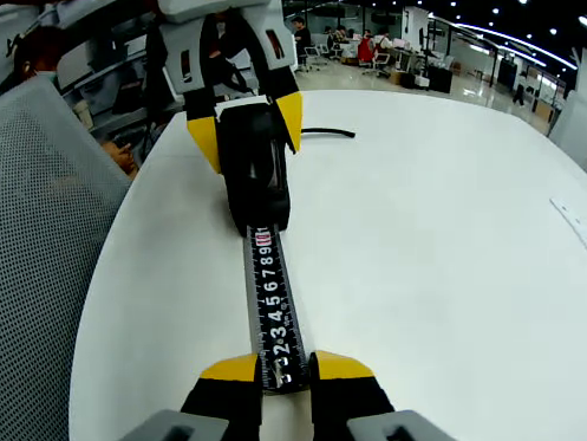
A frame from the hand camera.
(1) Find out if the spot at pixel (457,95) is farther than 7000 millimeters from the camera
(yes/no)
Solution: no
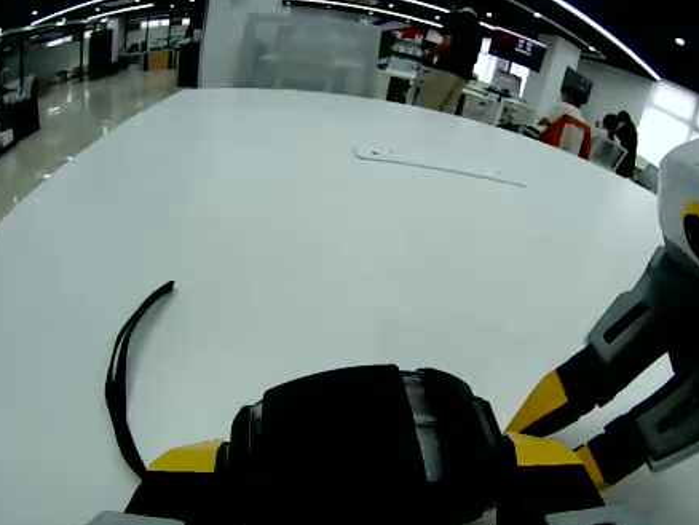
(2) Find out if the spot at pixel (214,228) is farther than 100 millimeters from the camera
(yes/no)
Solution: yes
